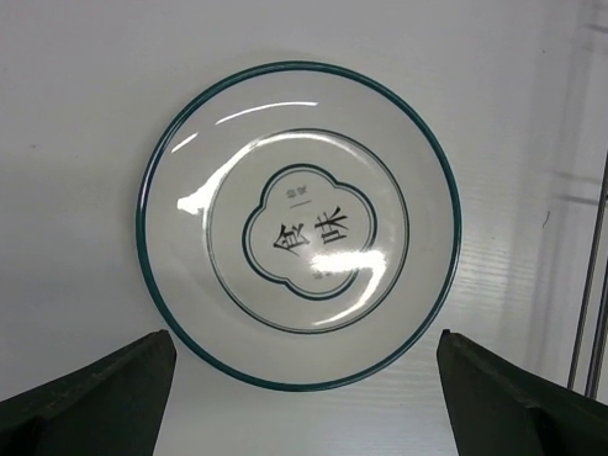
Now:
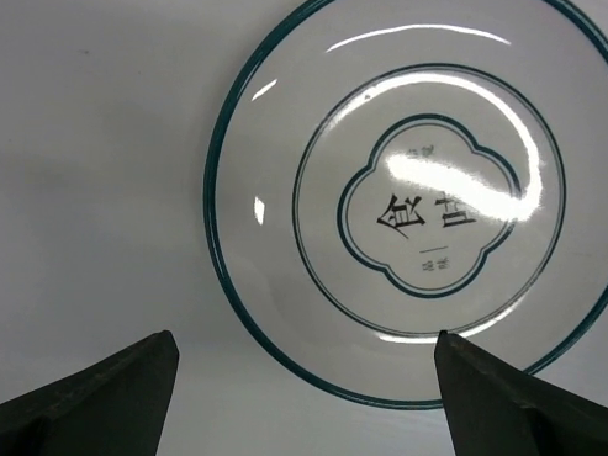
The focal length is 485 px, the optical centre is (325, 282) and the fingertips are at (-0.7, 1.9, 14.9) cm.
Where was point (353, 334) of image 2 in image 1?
[269, 337]
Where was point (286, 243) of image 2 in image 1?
[206, 271]
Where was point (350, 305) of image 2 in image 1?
[263, 313]
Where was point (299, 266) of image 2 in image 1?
[218, 288]
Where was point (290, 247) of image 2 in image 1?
[209, 274]
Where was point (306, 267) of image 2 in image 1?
[224, 288]
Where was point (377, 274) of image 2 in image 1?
[280, 286]
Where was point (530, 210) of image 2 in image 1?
[384, 224]
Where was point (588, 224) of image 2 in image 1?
[427, 229]
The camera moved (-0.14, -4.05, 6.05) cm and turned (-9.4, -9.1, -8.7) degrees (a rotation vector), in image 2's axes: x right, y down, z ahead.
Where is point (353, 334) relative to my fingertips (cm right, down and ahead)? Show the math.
Match in image 1: (269, 337)
Lens distortion: small
Without the rotation = (269, 337) rotated by (9.4, 9.1, 8.7) degrees = (345, 254)
Parallax in y = 254 - 334 = -80 px
Pixels from centre = 254 - 282 = -28 px
Depth = (focal length × move down - pixels from centre × move ahead) / parallax = (485 × (-4.05) - (-28) × 6.05) / (-80) = (-1964.25 - (-169.4)) / (-80) = -1794.85 / (-80) = 22.4 cm
Right of the camera = (x - centre x) × depth / focal length = (353 - 325) × 22.4 / 485 = 1.3 cm
Down from the camera = (y - centre y) × depth / focal length = (334 - 282) × 22.4 / 485 = 2.4 cm
Offset = (right, down, depth) - fingertips = (1.3, 2.4, 22.4) - (-0.7, 1.9, 14.9) = (2.0, 0.5, 7.5) cm
If I closed now, would that point be between the fingertips? no
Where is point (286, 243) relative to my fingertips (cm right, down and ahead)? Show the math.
Match in image 1: (206, 271)
Lens distortion: small
Without the rotation = (206, 271) rotated by (9.4, 9.1, 8.7) degrees = (293, 180)
Parallax in y = 180 - 243 = -63 px
Pixels from centre = 180 - 282 = -102 px
Depth = (focal length × move down - pixels from centre × move ahead) / parallax = (485 × (-4.05) - (-102) × 6.05) / (-63) = (-1964.25 - (-617.1)) / (-63) = -1347.15 / (-63) = 21.4 cm
Right of the camera = (x - centre x) × depth / focal length = (286 - 325) × 21.4 / 485 = -1.7 cm
Down from the camera = (y - centre y) × depth / focal length = (243 - 282) × 21.4 / 485 = -1.7 cm
Offset = (right, down, depth) - fingertips = (-1.7, -1.7, 21.4) - (-0.7, 1.9, 14.9) = (-1.0, -3.6, 6.5) cm
If I closed now, would that point be between the fingertips? no
